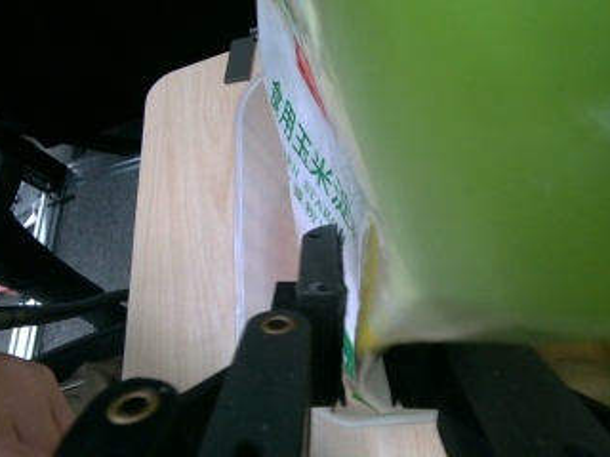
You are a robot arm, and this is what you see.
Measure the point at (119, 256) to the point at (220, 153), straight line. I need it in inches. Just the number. 37
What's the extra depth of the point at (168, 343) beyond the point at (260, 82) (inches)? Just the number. 3
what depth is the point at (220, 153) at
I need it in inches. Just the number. 12
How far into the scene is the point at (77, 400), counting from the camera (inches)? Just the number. 14
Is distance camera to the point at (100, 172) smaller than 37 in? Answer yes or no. no
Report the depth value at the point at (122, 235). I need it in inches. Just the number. 45
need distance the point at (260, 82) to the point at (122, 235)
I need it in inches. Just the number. 42
